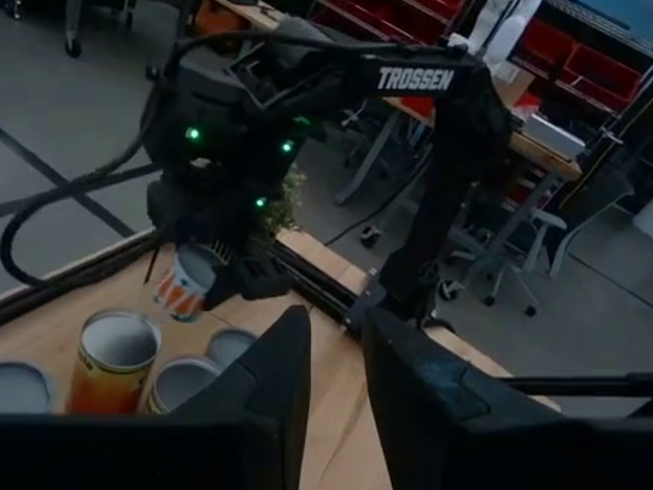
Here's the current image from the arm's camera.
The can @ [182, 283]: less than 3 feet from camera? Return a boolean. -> True
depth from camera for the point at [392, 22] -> The depth is 12 feet.
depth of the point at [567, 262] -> Roughly 14 feet.
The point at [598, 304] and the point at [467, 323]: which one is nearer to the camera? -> Closer: the point at [467, 323]
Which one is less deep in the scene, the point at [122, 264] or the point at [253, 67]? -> The point at [253, 67], by the look of it.
